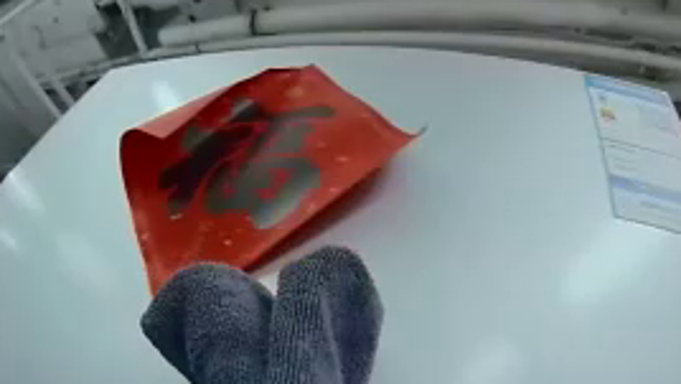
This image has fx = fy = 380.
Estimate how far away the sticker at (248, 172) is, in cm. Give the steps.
Actual size ≈ 15.1 cm
Opposite edges: (133, 225), (380, 112)
Size in pixels = sqrt((380 - 133)^2 + (225 - 112)^2) = 272 px
Distance = focal length * actual size / size in pixels = 380 * 15.1 / 272 = 21.1 cm
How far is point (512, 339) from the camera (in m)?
0.13
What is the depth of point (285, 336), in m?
0.10
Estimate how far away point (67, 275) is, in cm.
20.3
